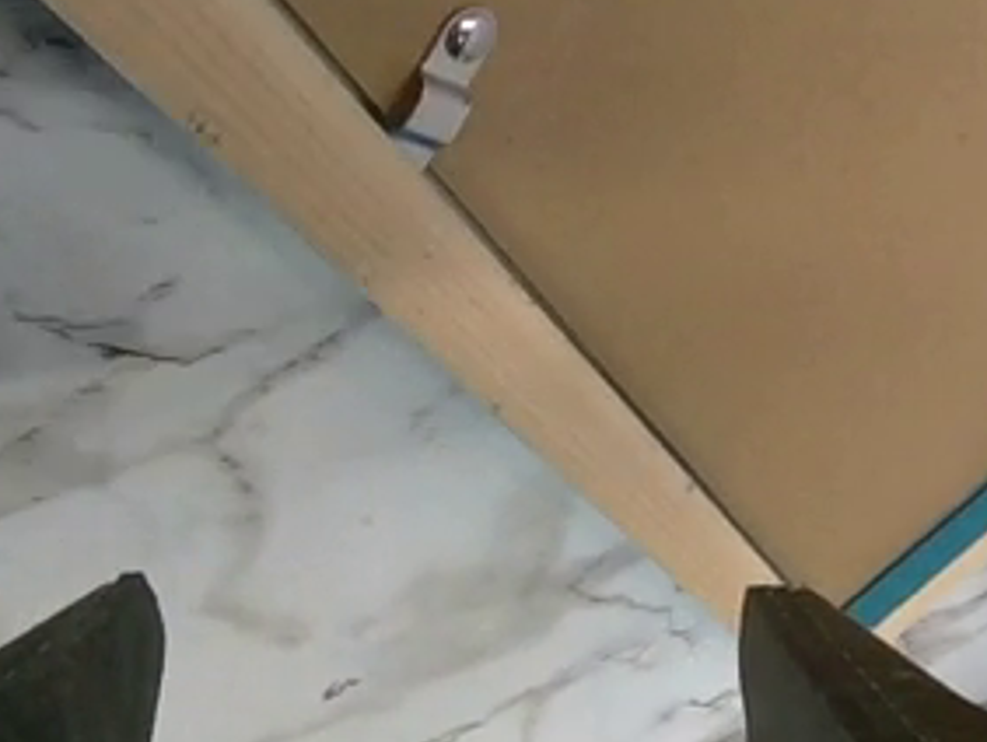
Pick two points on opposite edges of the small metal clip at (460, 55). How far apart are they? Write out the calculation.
True size ≈ 1.7 cm
Edge pixels: (416, 145), (485, 7)
Size in pixels = √((485 - 416)² + (145 - 7)²) = 154 px
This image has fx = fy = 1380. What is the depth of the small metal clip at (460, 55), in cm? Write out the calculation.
Distance = focal length · true size / size in pixels = 1380 · 1.7 / 154 = 15.2 cm
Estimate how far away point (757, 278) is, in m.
0.216
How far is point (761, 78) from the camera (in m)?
0.184
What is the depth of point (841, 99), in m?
0.196
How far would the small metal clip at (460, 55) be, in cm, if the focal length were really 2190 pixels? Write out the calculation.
Distance = focal length · true size / size in pixels = 2190 · 1.7 / 154 = 24.2 cm
